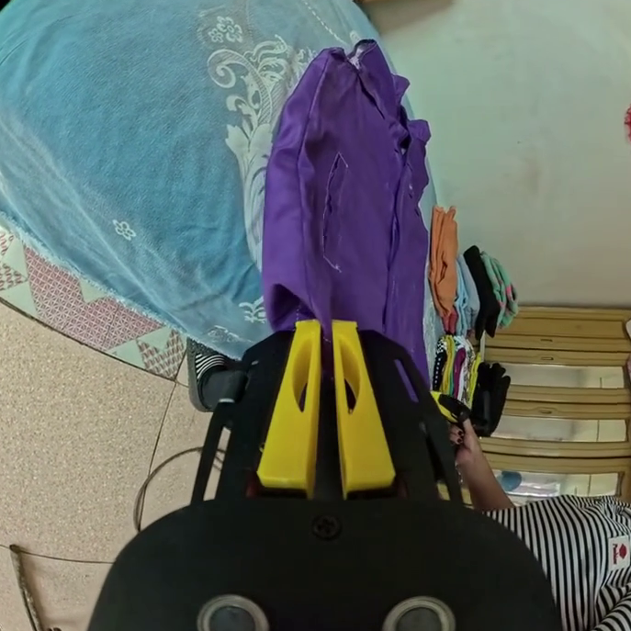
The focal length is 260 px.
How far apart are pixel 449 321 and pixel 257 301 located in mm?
1178

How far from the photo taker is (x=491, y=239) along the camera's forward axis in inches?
49.18

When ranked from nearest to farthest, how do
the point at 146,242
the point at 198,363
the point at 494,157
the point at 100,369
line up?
the point at 146,242 → the point at 100,369 → the point at 198,363 → the point at 494,157

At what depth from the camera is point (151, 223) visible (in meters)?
0.163

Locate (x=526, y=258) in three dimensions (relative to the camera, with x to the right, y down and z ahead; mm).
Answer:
(1310, -375, 1254)

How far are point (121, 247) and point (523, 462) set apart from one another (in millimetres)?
2111

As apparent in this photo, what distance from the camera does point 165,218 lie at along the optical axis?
165 mm

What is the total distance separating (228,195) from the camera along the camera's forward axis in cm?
18.6

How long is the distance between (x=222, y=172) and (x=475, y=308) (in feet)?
3.980

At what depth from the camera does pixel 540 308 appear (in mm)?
1518

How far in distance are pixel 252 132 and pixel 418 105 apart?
3.254ft

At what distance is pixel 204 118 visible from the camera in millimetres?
158

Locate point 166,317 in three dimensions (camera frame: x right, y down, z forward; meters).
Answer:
(-0.252, 0.001, 0.396)

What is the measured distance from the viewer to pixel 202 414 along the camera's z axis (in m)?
0.754

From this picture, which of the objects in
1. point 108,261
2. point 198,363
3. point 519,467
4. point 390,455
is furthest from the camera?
point 519,467

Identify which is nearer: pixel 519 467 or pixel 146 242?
pixel 146 242

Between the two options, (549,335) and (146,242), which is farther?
(549,335)

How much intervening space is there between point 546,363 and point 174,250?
2.101 meters

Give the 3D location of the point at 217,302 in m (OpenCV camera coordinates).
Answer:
(-0.105, -0.014, 0.264)

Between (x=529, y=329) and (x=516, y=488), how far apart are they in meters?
1.145

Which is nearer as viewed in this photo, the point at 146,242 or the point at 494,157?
the point at 146,242

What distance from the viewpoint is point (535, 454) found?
1158 millimetres

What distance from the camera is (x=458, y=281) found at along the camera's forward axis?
1103mm
